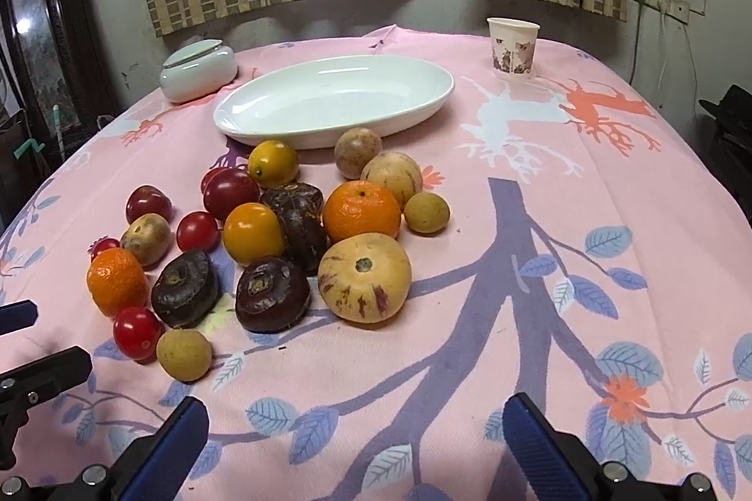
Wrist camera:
Input: is the speckled tan fruit at pixel x=366, y=272 over 90 mm wide
Output: no
Input: I need to know which is nearer the camera, the speckled tan fruit at pixel x=366, y=272 or the white plate at pixel x=305, y=106.
Output: the speckled tan fruit
